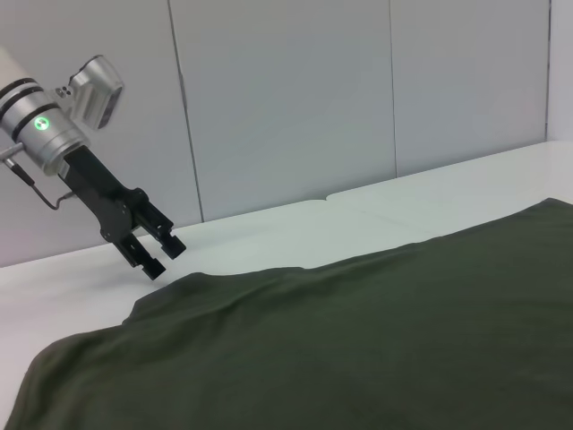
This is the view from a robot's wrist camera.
<question>Which is the far one, the point at (556, 114) or the point at (280, 123)?</question>
<answer>The point at (556, 114)</answer>
<question>Which is the far one, the point at (539, 356) or the point at (459, 28)?</question>
<answer>The point at (459, 28)</answer>
<question>Which is the far one, the point at (483, 107) or the point at (149, 300)?</question>
<answer>The point at (483, 107)</answer>
<question>Give me the depth of the point at (275, 45). [centimetres]</question>
<answer>85.8 cm</answer>
<question>How far are the point at (275, 45) and the point at (280, 123) from each other? [centimetres]</question>
<answer>12.2 cm</answer>
